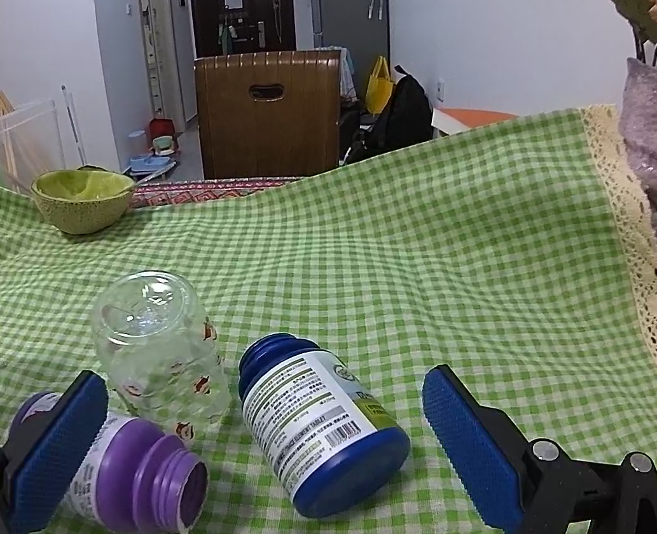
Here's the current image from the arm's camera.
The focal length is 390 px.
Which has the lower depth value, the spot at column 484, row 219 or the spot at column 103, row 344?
The spot at column 103, row 344

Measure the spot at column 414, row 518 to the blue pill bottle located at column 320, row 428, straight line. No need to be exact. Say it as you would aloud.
Eight centimetres

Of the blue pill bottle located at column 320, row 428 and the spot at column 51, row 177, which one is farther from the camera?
The spot at column 51, row 177

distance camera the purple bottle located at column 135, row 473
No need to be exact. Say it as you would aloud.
Fourteen centimetres

